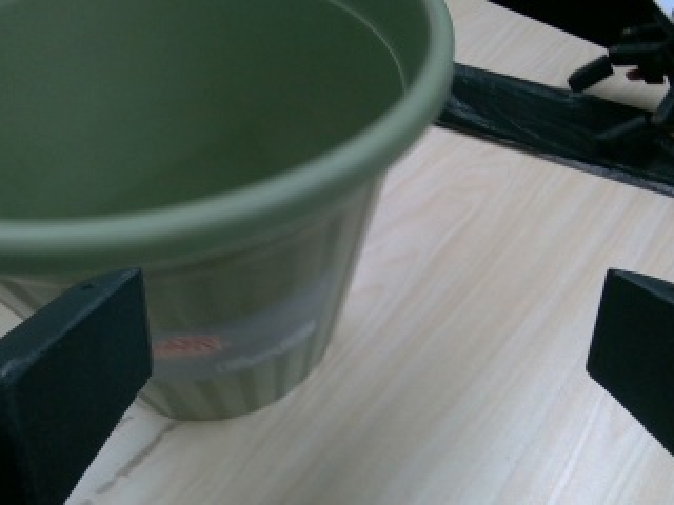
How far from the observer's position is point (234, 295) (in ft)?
0.47

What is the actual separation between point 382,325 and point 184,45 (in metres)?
0.21

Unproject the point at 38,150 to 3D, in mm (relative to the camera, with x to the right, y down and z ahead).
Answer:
(-160, -55, 241)

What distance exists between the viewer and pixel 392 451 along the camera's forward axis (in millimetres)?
260

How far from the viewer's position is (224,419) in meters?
0.26

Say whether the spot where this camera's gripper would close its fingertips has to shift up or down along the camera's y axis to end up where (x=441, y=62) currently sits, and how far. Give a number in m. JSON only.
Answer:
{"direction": "up", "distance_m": 0.067}

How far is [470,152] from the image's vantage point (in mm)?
418

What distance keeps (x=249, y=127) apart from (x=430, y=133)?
0.659 ft

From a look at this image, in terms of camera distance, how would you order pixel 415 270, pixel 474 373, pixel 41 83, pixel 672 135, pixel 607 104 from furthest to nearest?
1. pixel 607 104
2. pixel 672 135
3. pixel 415 270
4. pixel 474 373
5. pixel 41 83

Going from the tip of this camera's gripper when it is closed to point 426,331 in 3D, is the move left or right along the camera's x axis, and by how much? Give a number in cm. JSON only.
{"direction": "right", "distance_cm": 5.2}

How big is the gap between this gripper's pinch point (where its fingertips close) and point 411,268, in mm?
228

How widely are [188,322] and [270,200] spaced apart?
0.07 metres

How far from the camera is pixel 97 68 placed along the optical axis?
0.830 feet

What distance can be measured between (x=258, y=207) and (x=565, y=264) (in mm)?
312

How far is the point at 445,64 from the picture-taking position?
0.14 metres

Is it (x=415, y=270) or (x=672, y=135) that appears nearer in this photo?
(x=415, y=270)

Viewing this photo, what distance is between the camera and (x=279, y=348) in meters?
0.20

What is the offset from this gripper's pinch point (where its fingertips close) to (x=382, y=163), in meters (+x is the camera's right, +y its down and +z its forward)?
(0.004, -0.031, 0.004)

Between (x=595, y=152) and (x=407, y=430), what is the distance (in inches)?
12.62

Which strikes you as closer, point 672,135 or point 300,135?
point 300,135

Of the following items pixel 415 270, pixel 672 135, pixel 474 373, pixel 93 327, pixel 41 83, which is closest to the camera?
pixel 93 327

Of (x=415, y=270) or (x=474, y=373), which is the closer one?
(x=474, y=373)

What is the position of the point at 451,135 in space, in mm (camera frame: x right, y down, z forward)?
(108, -110, 432)

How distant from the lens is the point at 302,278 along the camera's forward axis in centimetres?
15.7

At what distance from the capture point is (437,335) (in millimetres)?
305

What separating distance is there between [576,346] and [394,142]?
253 mm

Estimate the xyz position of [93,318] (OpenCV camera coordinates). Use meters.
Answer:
(-0.036, 0.010, 0.067)
